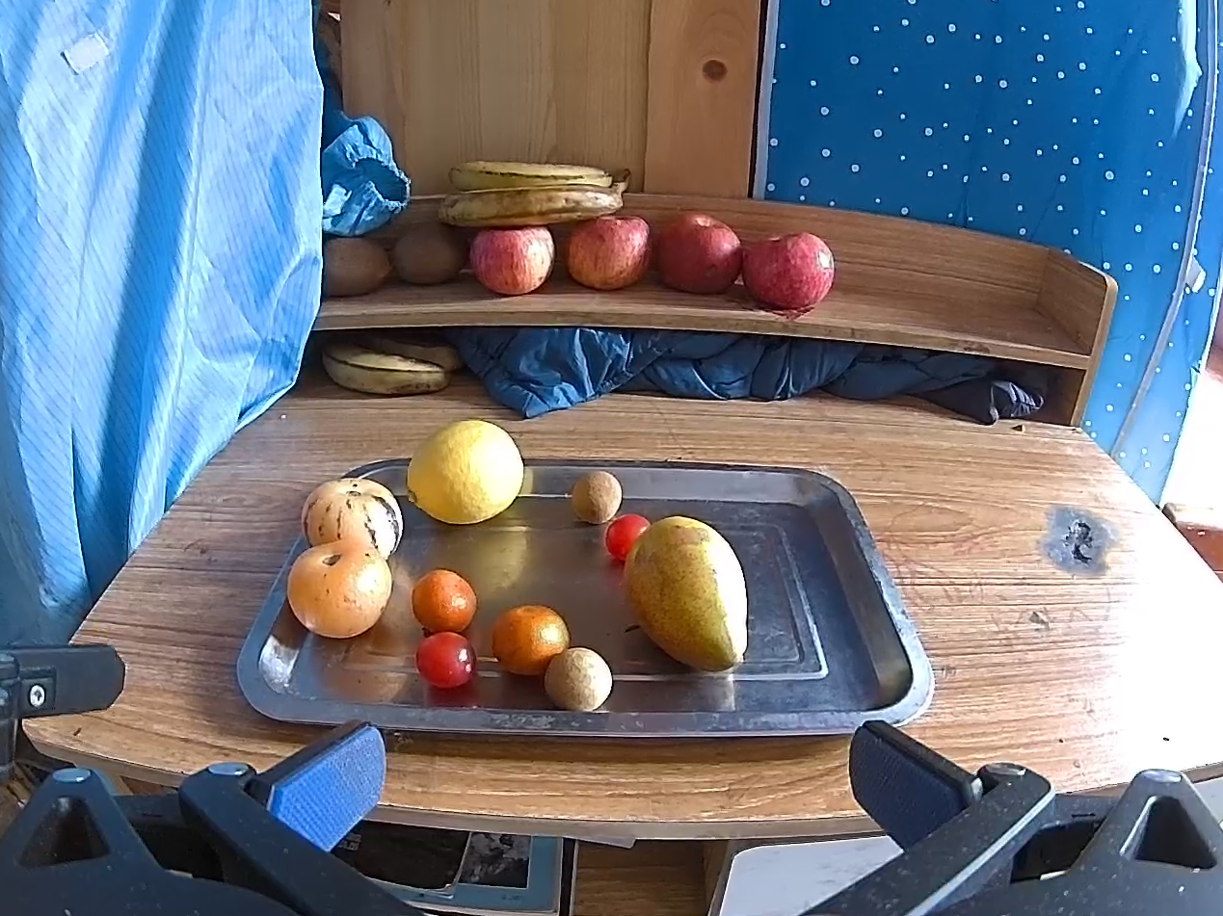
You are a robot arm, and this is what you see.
The lemon at column 465, row 470 is roughly 60 mm across.
Measured point to point, the lemon at column 465, row 470 and the pear at column 685, row 583 are 134 mm apart.
Edge to edge, the pear spans 50 mm.
